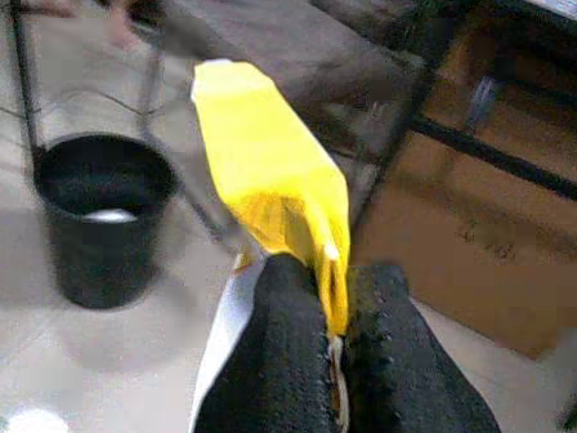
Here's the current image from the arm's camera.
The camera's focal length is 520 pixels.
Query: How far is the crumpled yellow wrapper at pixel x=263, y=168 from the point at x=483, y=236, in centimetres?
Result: 97.5 centimetres
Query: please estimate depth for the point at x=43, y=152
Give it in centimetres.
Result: 88.0 centimetres
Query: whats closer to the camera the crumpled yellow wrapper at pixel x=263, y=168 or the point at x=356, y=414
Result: The point at x=356, y=414
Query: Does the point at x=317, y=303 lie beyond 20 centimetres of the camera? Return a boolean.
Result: False
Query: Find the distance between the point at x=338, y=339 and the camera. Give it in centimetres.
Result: 8.0 centimetres
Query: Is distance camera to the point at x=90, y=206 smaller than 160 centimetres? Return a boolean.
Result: True
